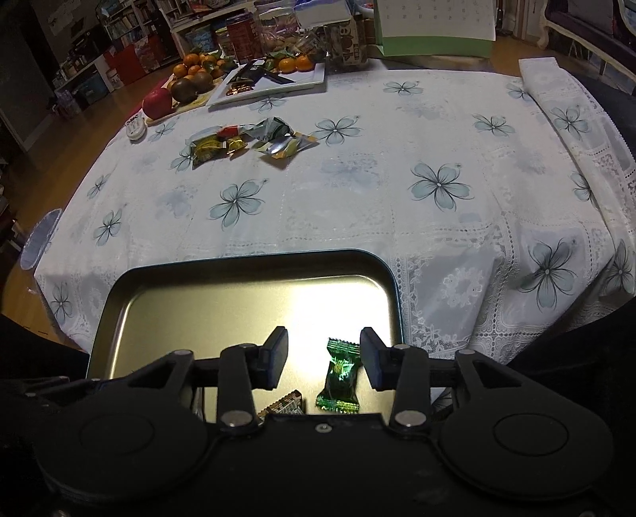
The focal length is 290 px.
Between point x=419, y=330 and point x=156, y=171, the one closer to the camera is point x=419, y=330.
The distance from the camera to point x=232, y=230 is 32.9cm.
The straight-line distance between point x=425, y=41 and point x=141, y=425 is 67.0cm.
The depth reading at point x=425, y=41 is 45.1cm.
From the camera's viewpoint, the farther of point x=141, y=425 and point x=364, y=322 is point x=364, y=322.
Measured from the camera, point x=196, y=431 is 4.9cm away.
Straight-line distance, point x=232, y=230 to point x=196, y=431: 29.9cm.
